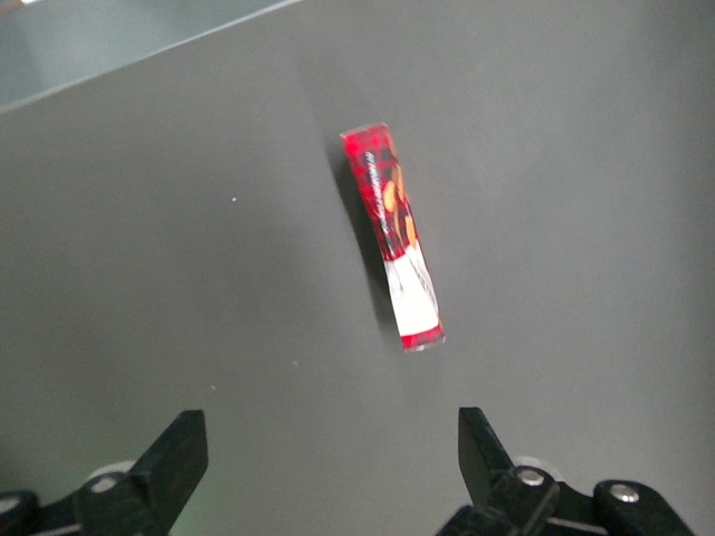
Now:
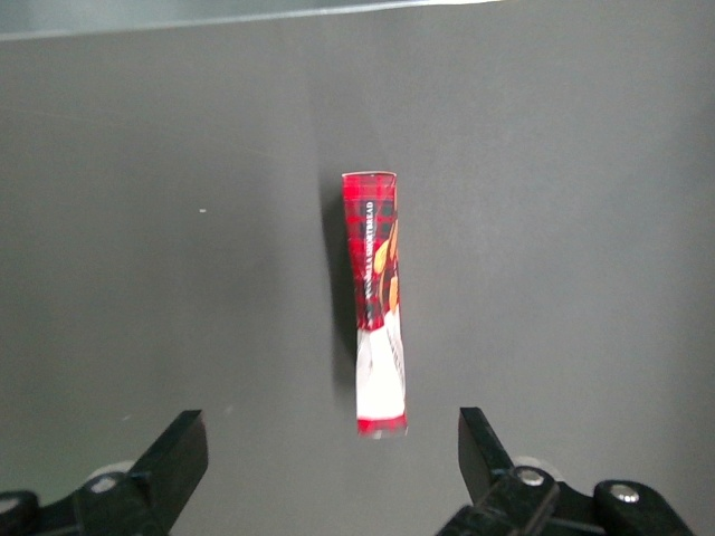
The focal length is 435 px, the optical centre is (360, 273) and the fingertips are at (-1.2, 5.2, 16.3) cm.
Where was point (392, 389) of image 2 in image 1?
[425, 306]
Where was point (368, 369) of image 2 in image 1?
[399, 292]
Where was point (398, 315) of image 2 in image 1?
[419, 249]
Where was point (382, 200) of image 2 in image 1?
[379, 148]
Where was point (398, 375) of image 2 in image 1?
[428, 296]
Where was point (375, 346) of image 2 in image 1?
[402, 272]
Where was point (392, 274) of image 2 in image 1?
[405, 213]
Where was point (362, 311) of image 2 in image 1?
[384, 245]
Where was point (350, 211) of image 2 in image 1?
[354, 164]
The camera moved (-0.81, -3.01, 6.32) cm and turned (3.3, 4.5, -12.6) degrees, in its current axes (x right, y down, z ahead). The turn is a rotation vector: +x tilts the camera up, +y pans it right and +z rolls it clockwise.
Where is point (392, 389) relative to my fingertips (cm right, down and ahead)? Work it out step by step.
Match in image 1: (425, 306)
Lens distortion: small
Corrected for the turn = (425, 306) rotated by (-3.3, -4.5, 12.6) degrees = (380, 340)
Parallax in y = 340 - 389 = -49 px
Pixels from centre = 340 - 273 = 67 px
Depth = (focal length × move down - pixels from centre × move ahead) / parallax = (435 × (-3.01) - 67 × 6.32) / (-49) = (-1309.35 - 423.44) / (-49) = -1732.79 / (-49) = 35.4 cm
Right of the camera = (x - centre x) × depth / focal length = (392 - 360) × 35.4 / 435 = 2.6 cm
Down from the camera = (y - centre y) × depth / focal length = (389 - 273) × 35.4 / 435 = 9.4 cm
From the fingertips = (right, down, depth) - fingertips = (2.6, 9.4, 35.4) - (-1.2, 5.2, 16.3) = (3.8, 4.2, 19.1) cm
Between the fingers? no
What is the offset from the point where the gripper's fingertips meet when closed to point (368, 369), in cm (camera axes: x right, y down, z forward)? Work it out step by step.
Match in image 1: (399, 292)
Lens distortion: small
Corrected for the turn = (399, 292) rotated by (-3.3, -4.5, 12.6) degrees = (357, 321)
Parallax in y = 321 - 369 = -48 px
Pixels from centre = 321 - 273 = 48 px
Depth = (focal length × move down - pixels from centre × move ahead) / parallax = (435 × (-3.01) - 48 × 6.32) / (-48) = (-1309.35 - 303.36) / (-48) = -1612.71 / (-48) = 33.6 cm
Right of the camera = (x - centre x) × depth / focal length = (368 - 360) × 33.6 / 435 = 0.6 cm
Down from the camera = (y - centre y) × depth / focal length = (369 - 273) × 33.6 / 435 = 7.4 cm
From the fingertips = (right, down, depth) - fingertips = (0.6, 7.4, 33.6) - (-1.2, 5.2, 16.3) = (1.8, 2.2, 17.3) cm
Between the fingers? no
